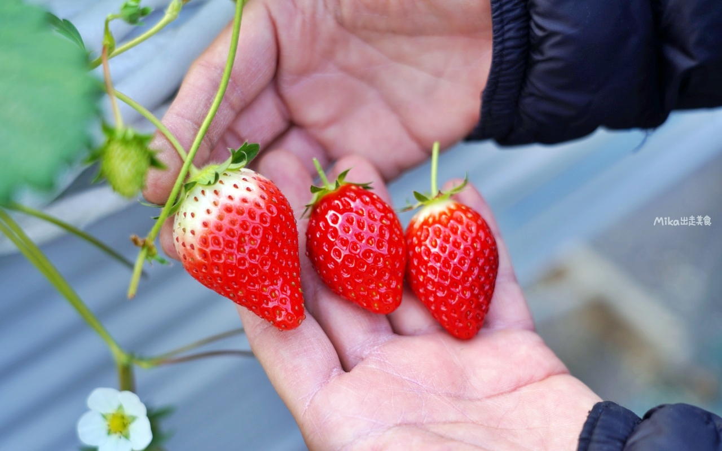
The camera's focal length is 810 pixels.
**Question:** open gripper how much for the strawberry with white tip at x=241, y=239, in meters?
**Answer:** About 0.034 m, judging by the image.

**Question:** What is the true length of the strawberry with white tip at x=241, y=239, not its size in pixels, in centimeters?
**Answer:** Maybe 5.0 cm.

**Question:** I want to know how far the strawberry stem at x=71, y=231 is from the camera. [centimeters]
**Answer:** Its depth is about 24.4 cm.

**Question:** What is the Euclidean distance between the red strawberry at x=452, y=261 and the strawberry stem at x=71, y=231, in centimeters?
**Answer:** It comes to 11.7 cm.

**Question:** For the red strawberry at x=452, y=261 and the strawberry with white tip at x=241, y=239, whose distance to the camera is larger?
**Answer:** The red strawberry, I'd say.

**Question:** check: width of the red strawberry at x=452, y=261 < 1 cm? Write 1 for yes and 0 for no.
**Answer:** 0

